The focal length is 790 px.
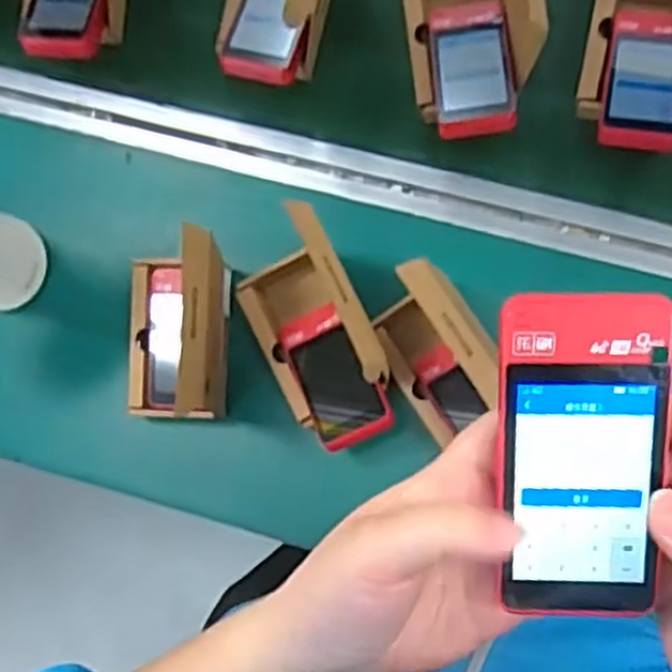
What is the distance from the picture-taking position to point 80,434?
78.1cm

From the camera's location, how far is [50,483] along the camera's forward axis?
1.951 metres

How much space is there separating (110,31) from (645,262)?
529mm

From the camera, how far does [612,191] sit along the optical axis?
2.300 feet

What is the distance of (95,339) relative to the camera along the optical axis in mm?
782

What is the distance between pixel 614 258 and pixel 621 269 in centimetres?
1.2

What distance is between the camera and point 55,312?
778mm

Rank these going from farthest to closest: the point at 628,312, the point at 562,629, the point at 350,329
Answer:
the point at 350,329 > the point at 562,629 > the point at 628,312

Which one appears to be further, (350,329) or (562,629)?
(350,329)

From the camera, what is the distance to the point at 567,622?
0.381 meters

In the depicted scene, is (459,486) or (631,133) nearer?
(459,486)

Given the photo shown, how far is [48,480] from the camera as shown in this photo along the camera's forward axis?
1.946 m

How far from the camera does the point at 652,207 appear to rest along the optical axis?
69.2 centimetres

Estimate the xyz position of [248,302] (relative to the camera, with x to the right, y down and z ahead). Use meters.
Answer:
(-0.072, -0.022, 0.710)

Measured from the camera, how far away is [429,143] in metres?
0.756

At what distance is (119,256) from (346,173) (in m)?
0.221

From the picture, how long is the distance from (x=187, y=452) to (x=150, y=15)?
40.7 cm

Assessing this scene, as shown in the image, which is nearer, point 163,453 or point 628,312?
point 628,312

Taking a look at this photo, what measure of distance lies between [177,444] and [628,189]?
0.463m

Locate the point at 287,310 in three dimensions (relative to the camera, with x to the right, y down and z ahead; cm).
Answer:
(-4.1, -1.6, 73.6)

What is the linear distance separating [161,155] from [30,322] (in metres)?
0.193

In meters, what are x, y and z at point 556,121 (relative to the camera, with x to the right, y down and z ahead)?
(0.199, -0.183, 0.738)

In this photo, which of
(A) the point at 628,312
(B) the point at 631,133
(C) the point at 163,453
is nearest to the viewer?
(A) the point at 628,312
